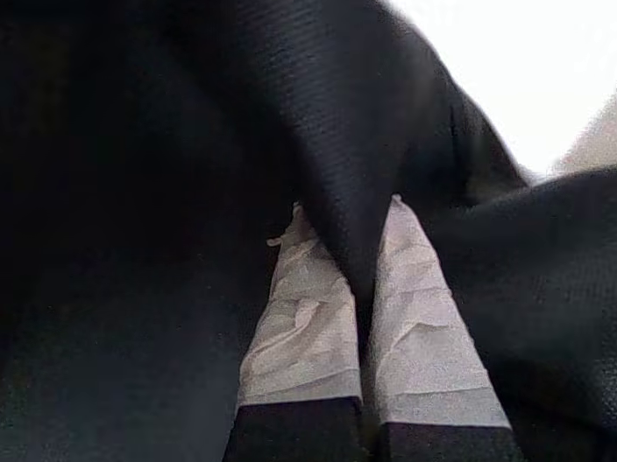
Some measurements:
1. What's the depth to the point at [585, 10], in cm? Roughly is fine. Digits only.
43
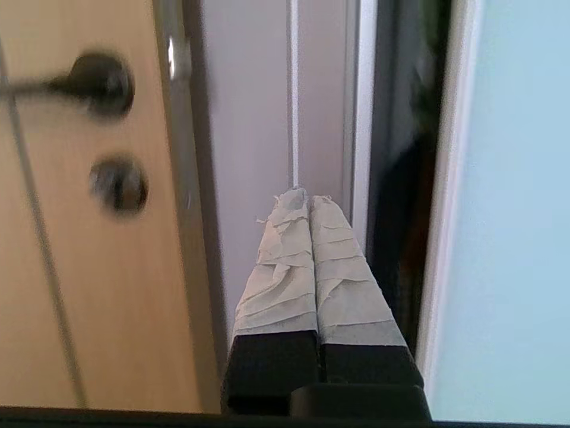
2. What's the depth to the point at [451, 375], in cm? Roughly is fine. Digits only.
47
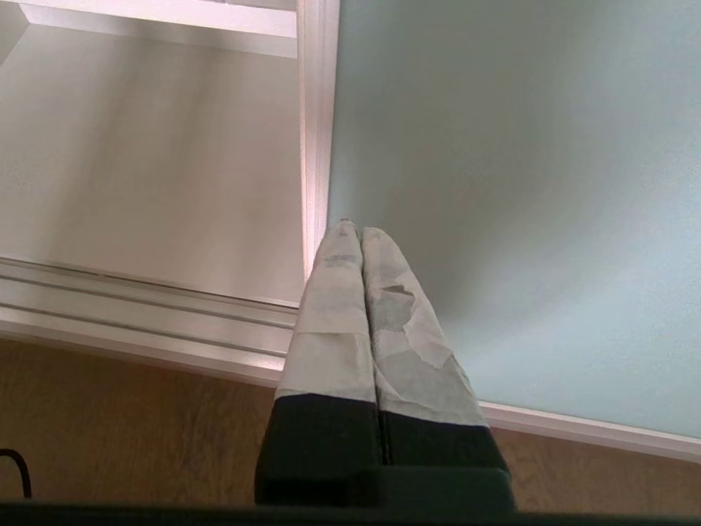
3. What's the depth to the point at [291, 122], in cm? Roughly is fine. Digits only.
76
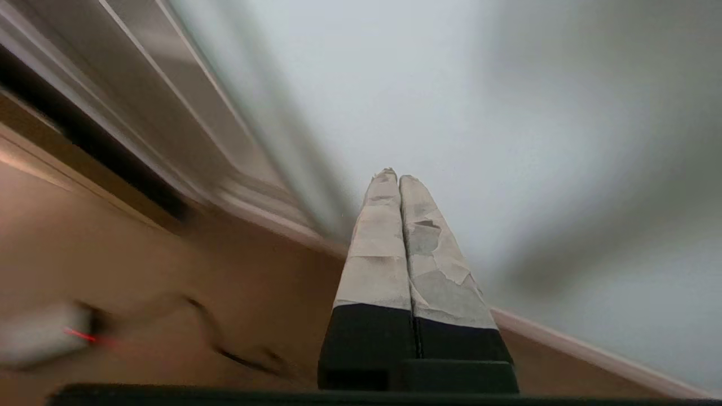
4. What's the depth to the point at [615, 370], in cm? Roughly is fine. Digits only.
76
